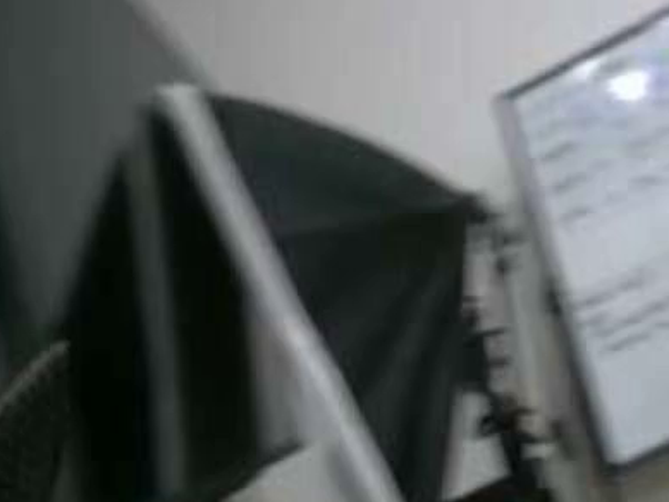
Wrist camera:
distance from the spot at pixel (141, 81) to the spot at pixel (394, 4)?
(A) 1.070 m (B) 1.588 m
B

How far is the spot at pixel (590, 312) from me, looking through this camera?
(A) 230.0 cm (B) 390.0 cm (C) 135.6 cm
A

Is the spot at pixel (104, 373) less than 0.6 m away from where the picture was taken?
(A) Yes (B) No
B

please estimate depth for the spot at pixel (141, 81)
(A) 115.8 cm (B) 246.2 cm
A

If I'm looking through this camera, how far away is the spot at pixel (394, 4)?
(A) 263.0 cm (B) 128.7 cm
A

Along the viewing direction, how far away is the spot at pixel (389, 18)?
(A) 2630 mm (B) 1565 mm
A

